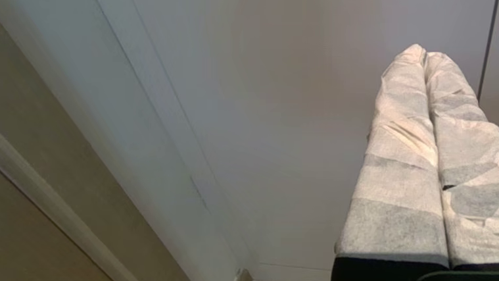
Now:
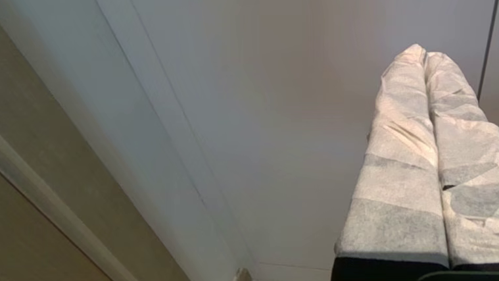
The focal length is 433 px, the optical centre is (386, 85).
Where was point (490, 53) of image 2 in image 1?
[490, 54]
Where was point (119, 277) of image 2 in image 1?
[119, 277]
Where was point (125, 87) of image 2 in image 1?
[126, 87]
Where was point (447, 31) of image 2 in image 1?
[447, 32]
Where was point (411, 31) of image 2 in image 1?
[410, 32]
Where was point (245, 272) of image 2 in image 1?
[246, 272]
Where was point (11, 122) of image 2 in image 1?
[12, 122]
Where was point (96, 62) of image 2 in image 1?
[97, 62]
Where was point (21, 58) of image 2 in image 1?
[22, 58]
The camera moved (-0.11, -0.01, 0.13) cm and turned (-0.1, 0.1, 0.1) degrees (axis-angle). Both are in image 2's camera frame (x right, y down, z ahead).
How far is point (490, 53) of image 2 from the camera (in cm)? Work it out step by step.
Match in image 1: (490, 54)
Lens distortion: small
With the camera's turn undone = (490, 54) rotated by (0.1, -0.1, -0.1) degrees = (489, 53)
Parallax in x = 489 - 490 = -1 px, too small to triangulate
Depth by eye: about 54.6 cm
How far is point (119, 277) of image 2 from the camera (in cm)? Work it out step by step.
Match in image 1: (119, 277)
Lens distortion: small
With the camera's turn undone = (119, 277) rotated by (0.1, -0.1, -0.1) degrees = (118, 277)
Parallax in x = 118 - 119 = -1 px, too small to triangulate
Depth by eye: about 62.2 cm
